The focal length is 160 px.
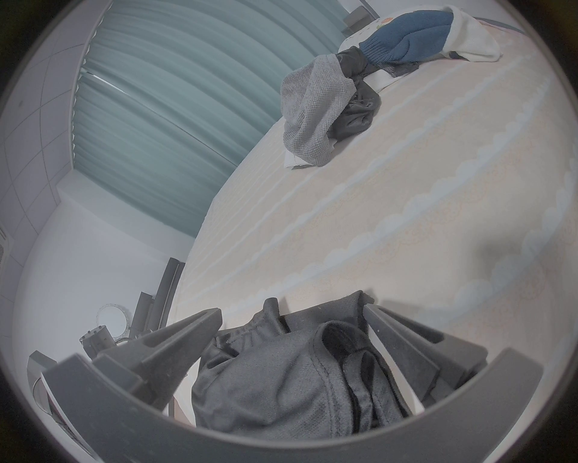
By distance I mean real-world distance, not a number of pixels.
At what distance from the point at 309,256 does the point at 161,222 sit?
9.262 ft

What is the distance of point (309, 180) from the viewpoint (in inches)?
9.50

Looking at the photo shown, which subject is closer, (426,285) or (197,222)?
(426,285)

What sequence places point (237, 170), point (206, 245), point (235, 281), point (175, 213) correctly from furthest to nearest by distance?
point (175, 213) > point (237, 170) > point (206, 245) > point (235, 281)

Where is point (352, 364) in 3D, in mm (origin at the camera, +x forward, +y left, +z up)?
(77, -41, -85)

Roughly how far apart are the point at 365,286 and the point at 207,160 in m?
1.762

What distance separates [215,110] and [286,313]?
1.575 meters

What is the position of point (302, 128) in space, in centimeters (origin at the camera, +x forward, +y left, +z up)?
(19.4, -1.9, 14.5)

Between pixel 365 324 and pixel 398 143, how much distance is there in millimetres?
184

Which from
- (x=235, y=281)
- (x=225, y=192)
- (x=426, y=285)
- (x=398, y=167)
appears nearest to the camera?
(x=426, y=285)

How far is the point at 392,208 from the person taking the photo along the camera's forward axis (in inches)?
4.71

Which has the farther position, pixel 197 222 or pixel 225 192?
pixel 197 222

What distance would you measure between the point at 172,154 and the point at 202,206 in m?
0.761

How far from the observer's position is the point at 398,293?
8.9cm

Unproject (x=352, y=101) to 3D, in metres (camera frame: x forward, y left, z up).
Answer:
(0.181, -0.094, 0.195)

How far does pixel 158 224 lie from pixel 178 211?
54.3 centimetres

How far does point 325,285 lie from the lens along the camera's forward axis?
0.450 ft

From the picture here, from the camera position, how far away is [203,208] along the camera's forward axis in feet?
6.246

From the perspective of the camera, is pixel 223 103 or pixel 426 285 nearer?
pixel 426 285

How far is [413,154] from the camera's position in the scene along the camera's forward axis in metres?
0.120

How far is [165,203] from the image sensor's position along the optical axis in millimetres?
1787

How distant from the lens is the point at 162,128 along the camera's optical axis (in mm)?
1081

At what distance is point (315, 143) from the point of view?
7.77 inches
